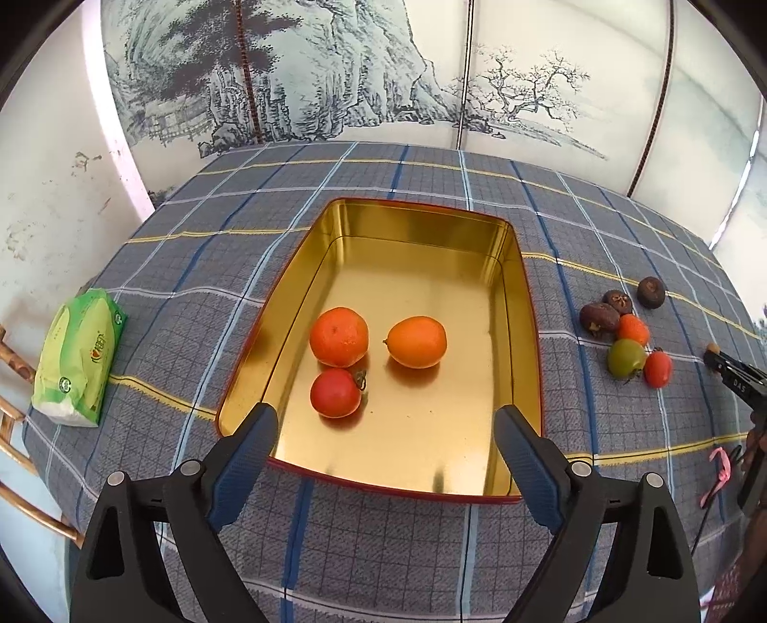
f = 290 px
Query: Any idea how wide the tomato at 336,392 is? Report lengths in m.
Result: 0.031 m
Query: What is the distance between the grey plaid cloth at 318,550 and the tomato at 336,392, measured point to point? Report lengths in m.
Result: 0.101 m
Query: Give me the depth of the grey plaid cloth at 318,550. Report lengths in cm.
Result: 13.3 cm
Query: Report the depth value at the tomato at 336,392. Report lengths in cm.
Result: 17.0 cm
